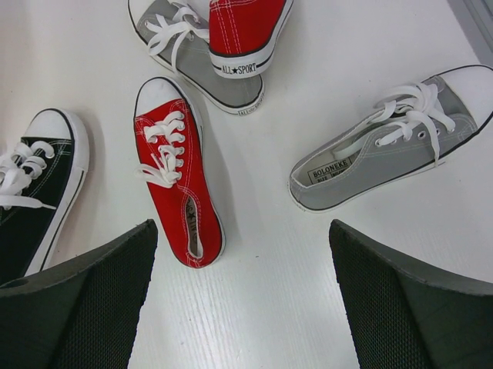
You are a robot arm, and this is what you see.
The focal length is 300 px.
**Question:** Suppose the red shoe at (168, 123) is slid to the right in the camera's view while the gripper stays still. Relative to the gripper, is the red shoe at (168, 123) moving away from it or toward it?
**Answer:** Toward it.

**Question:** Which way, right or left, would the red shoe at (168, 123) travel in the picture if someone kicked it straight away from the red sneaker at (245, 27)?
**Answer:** Left.

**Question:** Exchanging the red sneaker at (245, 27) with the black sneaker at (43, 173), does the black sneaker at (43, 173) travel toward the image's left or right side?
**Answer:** Right.

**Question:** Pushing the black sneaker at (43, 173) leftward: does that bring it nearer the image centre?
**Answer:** No.

